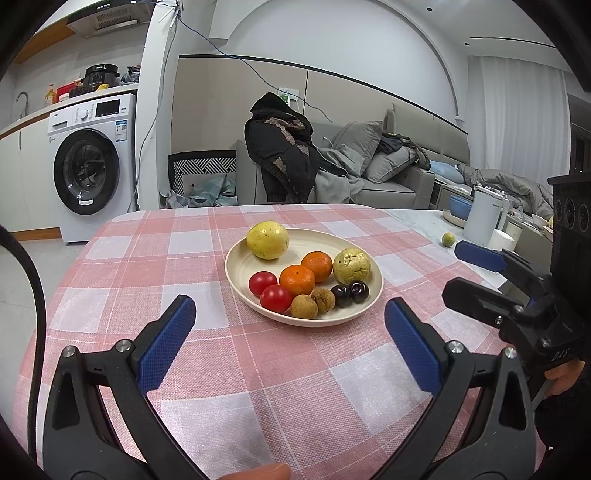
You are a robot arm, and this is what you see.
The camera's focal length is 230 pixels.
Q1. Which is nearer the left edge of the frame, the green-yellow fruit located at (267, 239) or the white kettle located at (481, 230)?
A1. The green-yellow fruit

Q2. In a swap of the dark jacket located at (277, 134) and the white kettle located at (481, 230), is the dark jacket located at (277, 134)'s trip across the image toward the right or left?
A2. Right

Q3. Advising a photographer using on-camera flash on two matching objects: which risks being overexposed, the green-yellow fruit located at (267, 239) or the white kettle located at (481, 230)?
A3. The green-yellow fruit

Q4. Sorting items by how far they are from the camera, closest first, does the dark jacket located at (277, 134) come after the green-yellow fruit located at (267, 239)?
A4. Yes

